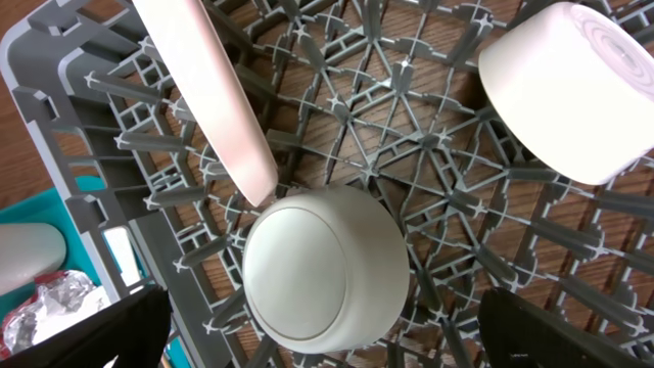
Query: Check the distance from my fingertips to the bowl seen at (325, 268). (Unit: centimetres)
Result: 10 centimetres
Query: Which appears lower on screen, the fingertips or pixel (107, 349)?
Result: pixel (107, 349)
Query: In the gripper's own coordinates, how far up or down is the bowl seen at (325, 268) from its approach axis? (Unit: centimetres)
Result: down: 5 centimetres
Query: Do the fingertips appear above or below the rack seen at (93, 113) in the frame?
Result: below
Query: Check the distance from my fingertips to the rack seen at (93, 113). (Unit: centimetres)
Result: 32 centimetres
